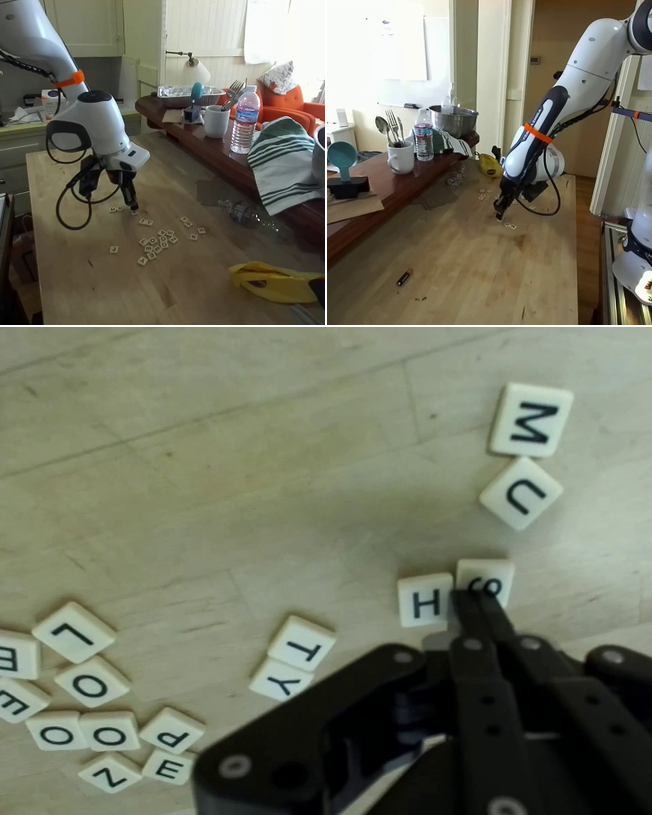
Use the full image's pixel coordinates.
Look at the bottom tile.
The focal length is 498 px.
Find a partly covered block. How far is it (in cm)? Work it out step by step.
Position in the image: (486, 575)
Edges: (456, 573), (511, 583)
Span in the image = sqrt((511 - 456)**2 + (583 - 573)**2) = 56 px
Real span ~ 2.0 cm
Depth = focal length * real span / span in the image = 498 * 2.0 / 56 = 17.8 cm
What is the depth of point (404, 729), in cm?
12.3
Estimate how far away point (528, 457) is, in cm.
14.4
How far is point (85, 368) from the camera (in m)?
0.124
